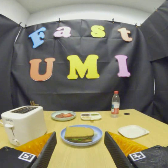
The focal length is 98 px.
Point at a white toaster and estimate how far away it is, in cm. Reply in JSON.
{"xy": [24, 124], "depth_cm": 26.8}
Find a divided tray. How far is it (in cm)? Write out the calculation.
Location: (90, 116)
Edges: (80, 116), (101, 116)
Size in pixels = 101 - 80 = 21 px
True size ≈ 16.2 cm
Depth = focal length · true size / size in pixels = 98 · 16.2 / 21 = 75.6 cm
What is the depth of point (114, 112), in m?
0.70
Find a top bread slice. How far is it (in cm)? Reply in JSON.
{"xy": [79, 132], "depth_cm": 40.0}
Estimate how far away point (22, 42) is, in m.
0.96
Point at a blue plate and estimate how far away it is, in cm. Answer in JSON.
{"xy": [96, 137], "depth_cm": 38.9}
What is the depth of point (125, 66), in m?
1.06
